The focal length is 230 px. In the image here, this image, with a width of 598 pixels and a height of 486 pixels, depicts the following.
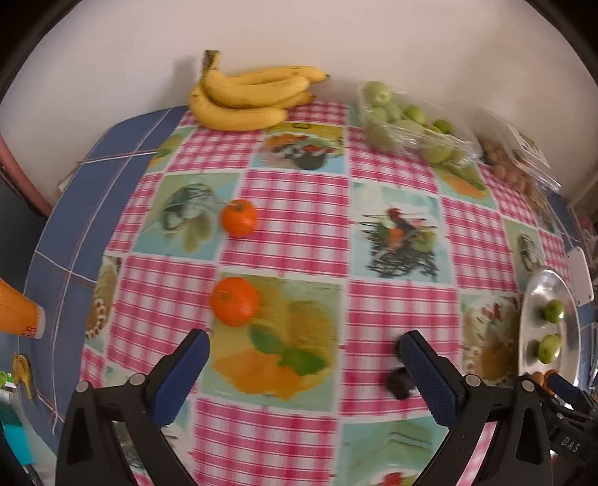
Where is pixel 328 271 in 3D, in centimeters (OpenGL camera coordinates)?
(2.3, -0.7, -20.6)

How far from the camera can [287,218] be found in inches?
8.94

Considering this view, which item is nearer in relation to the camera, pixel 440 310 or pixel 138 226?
pixel 440 310

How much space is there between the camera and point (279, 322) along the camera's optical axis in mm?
187

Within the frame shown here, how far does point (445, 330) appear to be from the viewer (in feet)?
0.60

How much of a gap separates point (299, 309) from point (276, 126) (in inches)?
10.34

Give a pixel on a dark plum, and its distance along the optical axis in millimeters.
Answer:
(399, 380), 150 millimeters

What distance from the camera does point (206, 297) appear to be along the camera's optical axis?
0.634ft

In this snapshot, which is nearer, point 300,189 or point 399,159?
point 300,189

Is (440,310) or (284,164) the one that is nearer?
(440,310)

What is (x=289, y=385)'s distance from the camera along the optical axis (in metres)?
0.17

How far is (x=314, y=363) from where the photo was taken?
0.17 meters

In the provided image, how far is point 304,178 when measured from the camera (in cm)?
24.7

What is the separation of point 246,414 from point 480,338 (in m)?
0.24

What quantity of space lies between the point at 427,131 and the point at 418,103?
115 millimetres

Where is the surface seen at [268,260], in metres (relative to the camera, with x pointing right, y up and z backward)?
(-0.031, 0.002, -0.209)

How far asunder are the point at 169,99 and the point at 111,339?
1.480 ft

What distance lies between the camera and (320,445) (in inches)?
5.70

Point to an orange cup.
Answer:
(17, 314)
